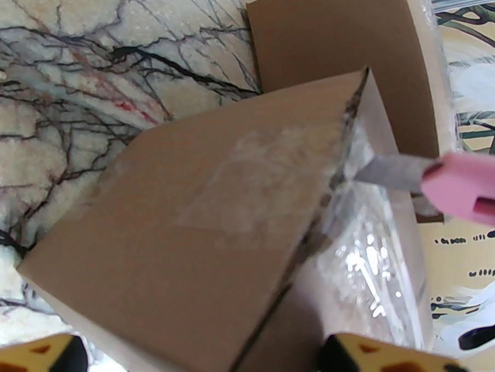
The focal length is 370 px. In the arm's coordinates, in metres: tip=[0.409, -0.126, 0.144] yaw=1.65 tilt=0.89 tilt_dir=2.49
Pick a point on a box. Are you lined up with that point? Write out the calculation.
Box: pixel (177, 269)
Spot straight below the gripper: (185, 342)
Gap right in the picture ≈ 0.007 m (as if seen from straight overhead; perspective puts the point's pixel left of the landing spot)
Gap up in the picture ≈ 0.020 m
Picture right, in the arm's axes = (cos(yaw), sin(yaw)) = (cos(1.65), sin(1.65)) = (-0.079, 0.997)
Picture up, in the arm's axes = (-sin(yaw), cos(yaw)) = (-0.997, -0.079)
Move = gap right × picture right + gap up × picture up = 0.007 × (-0.079, 0.997) + 0.020 × (-0.997, -0.079) = (-0.020, 0.005) m
Goal = tip + move = (0.409, -0.126) + (-0.020, 0.005) = (0.389, -0.121) m
Distance to move = √((-0.020)² + 0.005²) = 0.021 m
Lined up (within 0.02 m)? 0.021 ≥ 0.02, so no
